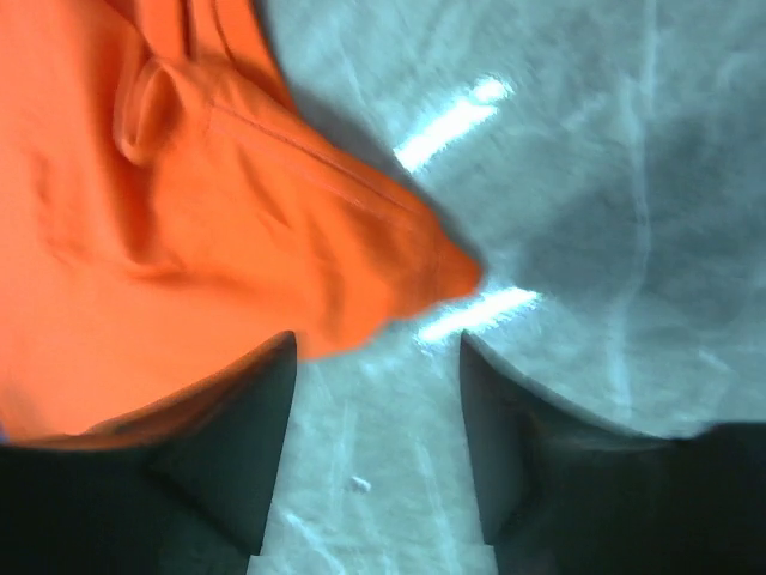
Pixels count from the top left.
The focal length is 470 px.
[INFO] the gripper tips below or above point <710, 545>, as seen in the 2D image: above
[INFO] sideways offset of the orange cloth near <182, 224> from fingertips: left: 9.8 centimeters
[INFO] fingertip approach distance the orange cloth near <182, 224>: 8.7 centimeters
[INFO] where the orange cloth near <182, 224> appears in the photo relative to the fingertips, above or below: above
